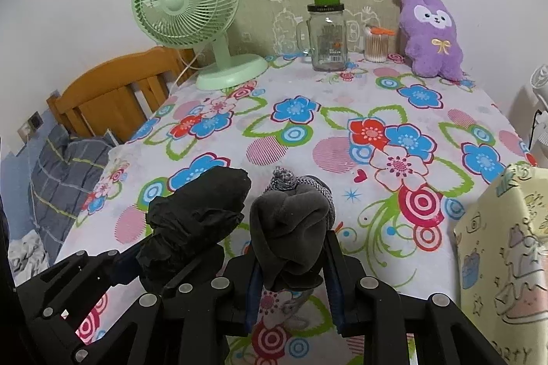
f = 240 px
Tip to tip, the grey cloth seen at (289, 220) measures about 5.3 cm.
The width of the grey cloth seen at (289, 220) is 3.0 cm.
The Euclidean distance from the grey cloth seen at (289, 220) to the purple plush bunny seen at (434, 49) measures 47.3 cm.
Seen from the camera, the purple plush bunny lies at a depth of 36.1 cm.
